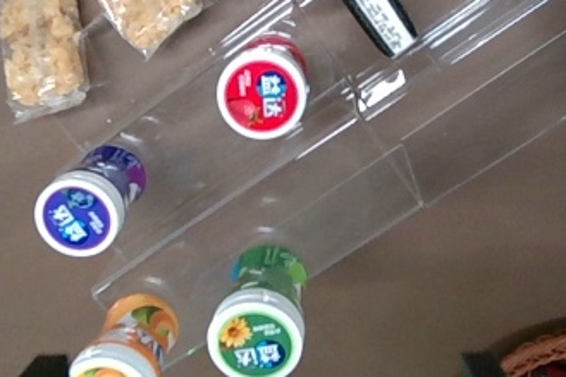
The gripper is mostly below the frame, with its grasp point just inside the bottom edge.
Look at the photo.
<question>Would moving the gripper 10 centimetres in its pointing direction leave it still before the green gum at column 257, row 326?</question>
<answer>Yes.</answer>
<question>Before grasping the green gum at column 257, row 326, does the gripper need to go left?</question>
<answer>Yes.</answer>
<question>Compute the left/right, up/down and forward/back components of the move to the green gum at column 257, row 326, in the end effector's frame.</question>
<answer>2.4 centimetres left, 8.5 centimetres down, 21.2 centimetres forward.</answer>
